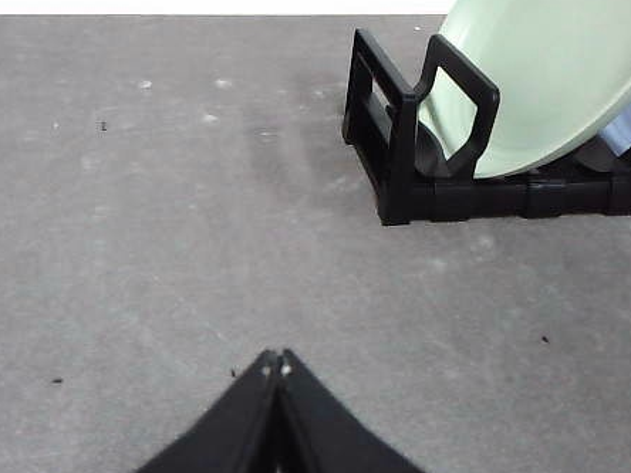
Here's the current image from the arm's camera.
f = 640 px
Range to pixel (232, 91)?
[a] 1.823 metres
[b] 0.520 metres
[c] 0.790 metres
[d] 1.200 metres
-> [b]
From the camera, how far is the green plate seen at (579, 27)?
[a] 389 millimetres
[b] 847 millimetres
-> [a]
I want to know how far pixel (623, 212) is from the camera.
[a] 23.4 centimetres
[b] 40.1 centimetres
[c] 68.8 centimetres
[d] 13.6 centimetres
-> [b]
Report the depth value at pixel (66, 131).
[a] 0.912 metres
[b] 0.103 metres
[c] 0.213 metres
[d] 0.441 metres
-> [d]
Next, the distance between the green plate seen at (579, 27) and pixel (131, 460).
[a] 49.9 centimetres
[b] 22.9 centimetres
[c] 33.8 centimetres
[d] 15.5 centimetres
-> [c]
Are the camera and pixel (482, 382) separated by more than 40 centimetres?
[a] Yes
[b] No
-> [b]
